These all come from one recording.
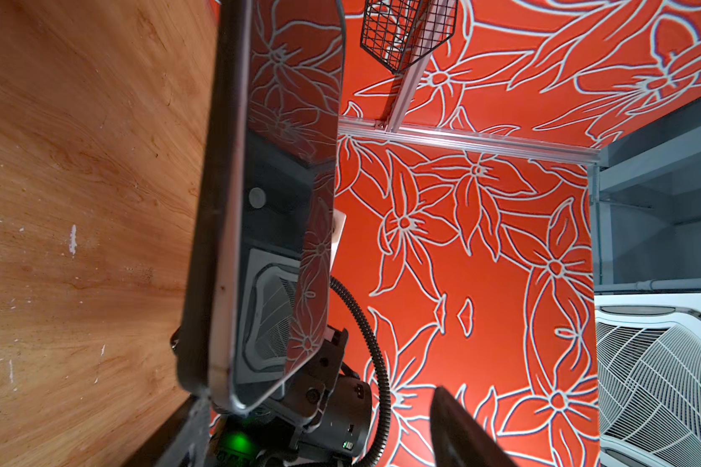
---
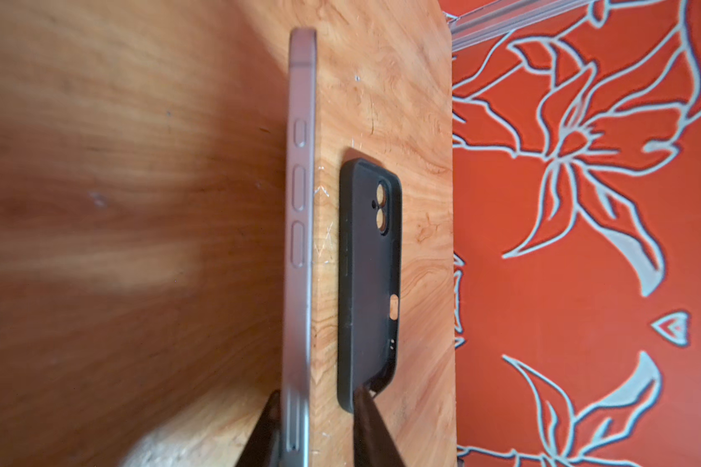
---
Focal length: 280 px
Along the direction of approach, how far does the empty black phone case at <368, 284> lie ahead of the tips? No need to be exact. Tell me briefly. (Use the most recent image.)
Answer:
Estimated 4 inches.
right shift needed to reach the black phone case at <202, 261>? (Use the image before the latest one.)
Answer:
no
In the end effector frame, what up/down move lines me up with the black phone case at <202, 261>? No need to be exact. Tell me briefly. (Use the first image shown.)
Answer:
You need 2 inches up.
